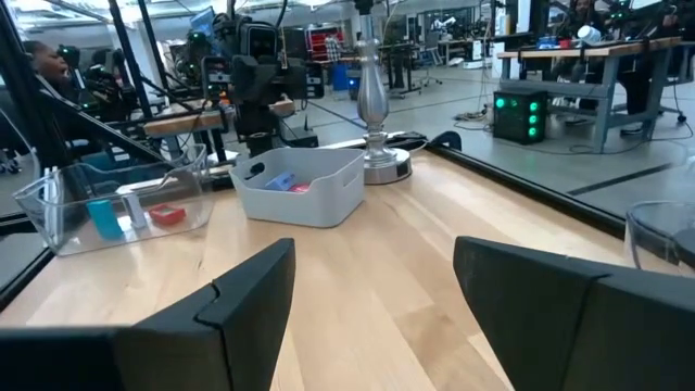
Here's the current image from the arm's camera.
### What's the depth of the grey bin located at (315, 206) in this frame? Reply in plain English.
19.9 inches, roughly.

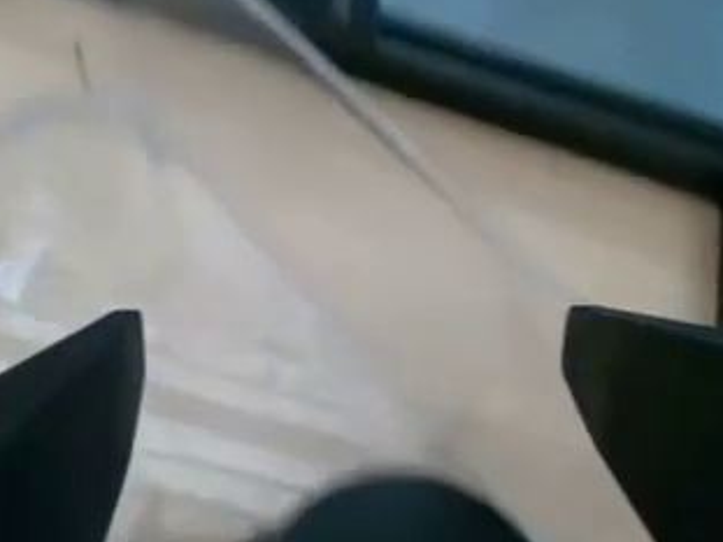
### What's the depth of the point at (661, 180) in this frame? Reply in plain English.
10.8 inches, roughly.

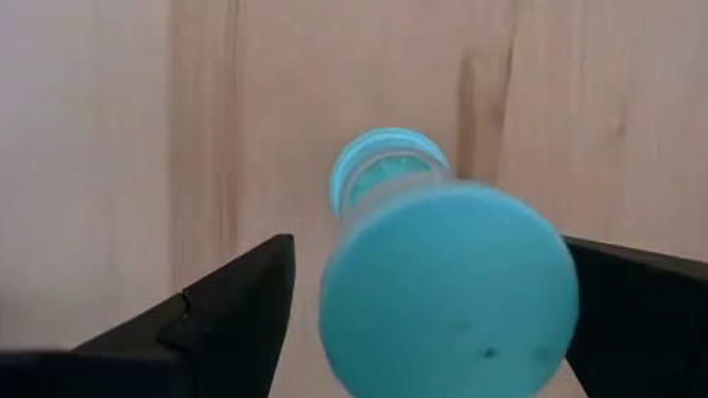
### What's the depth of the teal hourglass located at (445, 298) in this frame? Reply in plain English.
2.7 inches, roughly.

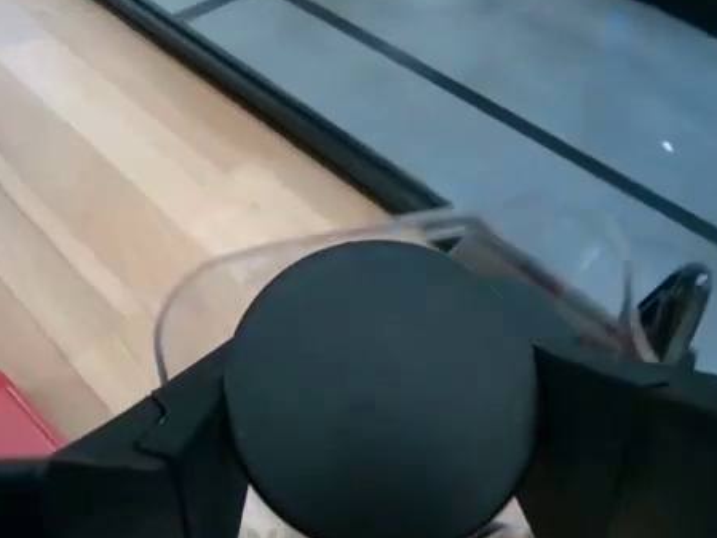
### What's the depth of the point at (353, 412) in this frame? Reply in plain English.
3.0 inches, roughly.

